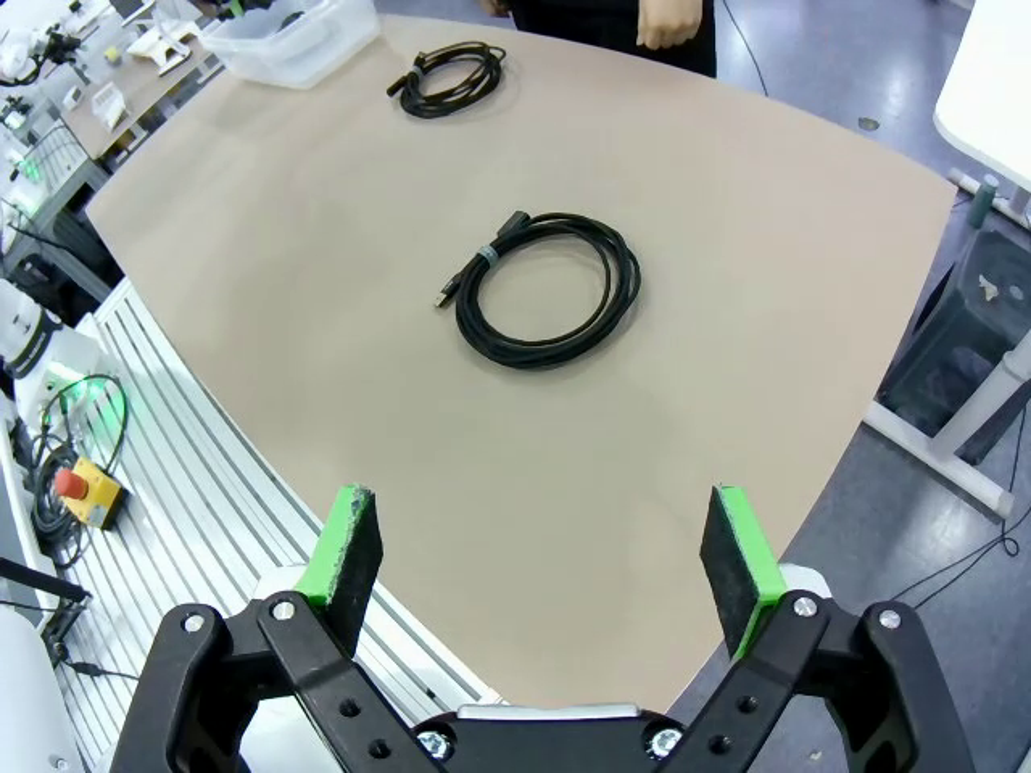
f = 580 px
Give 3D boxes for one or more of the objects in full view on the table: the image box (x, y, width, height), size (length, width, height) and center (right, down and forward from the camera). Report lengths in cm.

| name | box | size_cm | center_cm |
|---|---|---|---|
| coiled black cable | [437, 213, 204, 156] | [15.0, 14.1, 1.9] | [2.5, -7.9, 47.1] |

